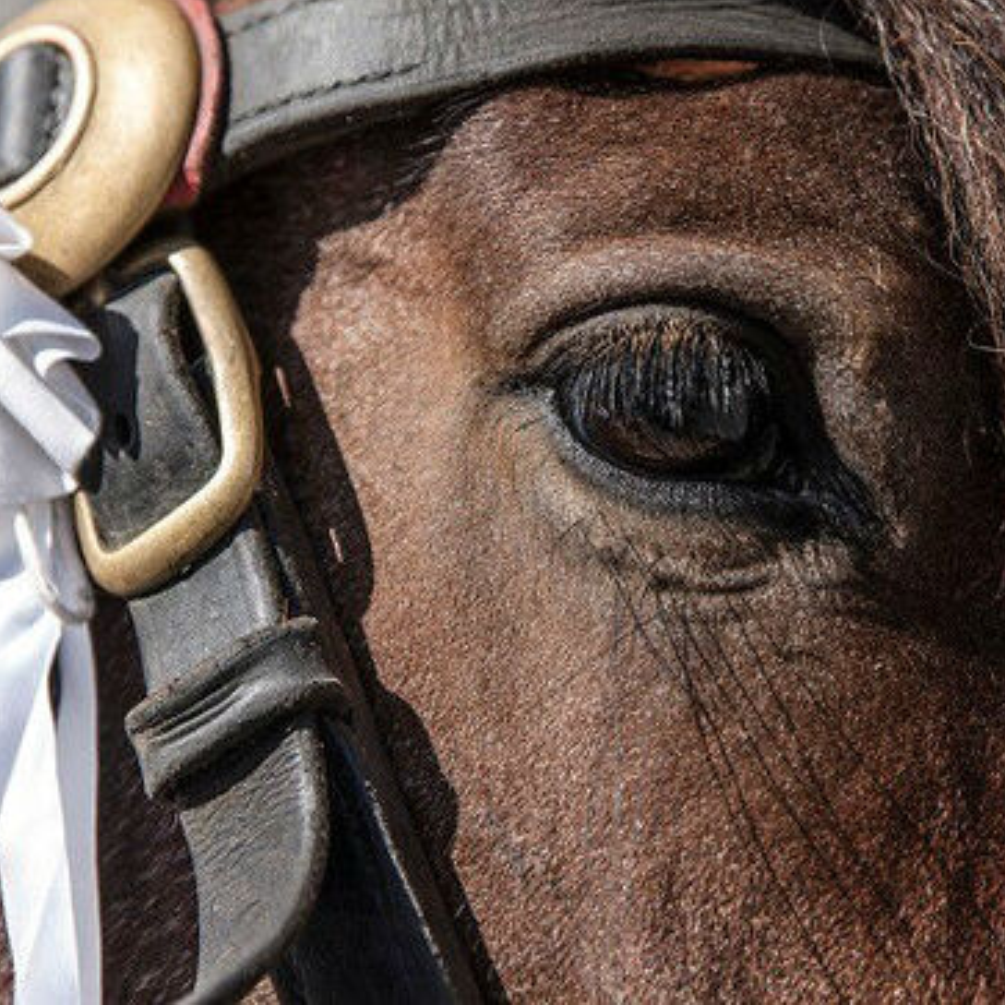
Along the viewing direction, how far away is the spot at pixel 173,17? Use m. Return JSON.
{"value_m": 0.538}

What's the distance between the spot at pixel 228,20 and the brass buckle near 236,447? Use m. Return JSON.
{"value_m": 0.080}

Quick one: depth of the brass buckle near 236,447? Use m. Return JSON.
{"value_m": 0.508}

